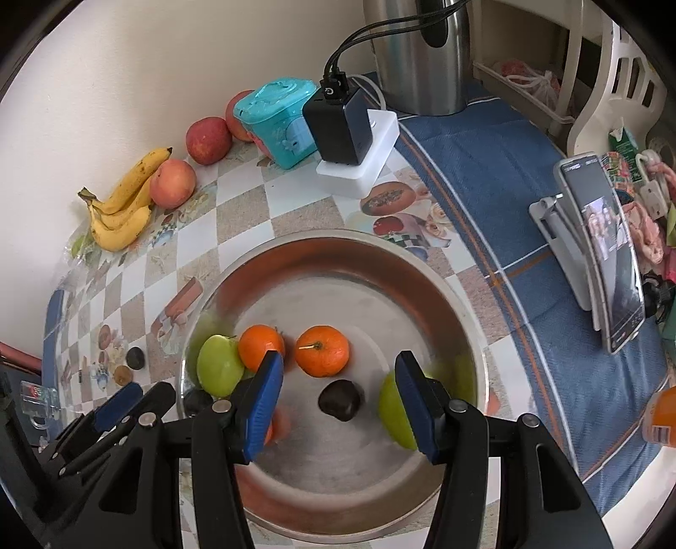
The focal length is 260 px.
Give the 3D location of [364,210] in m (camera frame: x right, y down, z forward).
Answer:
(0.026, -0.073, 0.230)

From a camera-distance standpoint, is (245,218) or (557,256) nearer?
(557,256)

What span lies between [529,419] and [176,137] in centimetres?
53.7

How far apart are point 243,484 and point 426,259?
0.23 m

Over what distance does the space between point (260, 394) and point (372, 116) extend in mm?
278

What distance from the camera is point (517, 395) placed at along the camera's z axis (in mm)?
145

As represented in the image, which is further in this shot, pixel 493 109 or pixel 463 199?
pixel 493 109

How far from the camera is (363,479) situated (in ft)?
0.50

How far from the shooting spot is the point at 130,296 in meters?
0.28

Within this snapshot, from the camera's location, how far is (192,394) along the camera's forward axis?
177mm

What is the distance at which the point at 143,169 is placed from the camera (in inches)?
11.38

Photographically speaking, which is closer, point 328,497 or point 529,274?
point 328,497

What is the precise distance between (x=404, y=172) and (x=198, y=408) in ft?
0.92

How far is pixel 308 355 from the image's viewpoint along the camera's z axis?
166 mm

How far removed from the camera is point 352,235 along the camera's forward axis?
18.5 centimetres

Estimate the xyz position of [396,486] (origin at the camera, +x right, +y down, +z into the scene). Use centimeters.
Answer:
(4.2, 13.9, 14.1)

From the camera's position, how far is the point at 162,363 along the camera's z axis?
23.1 cm
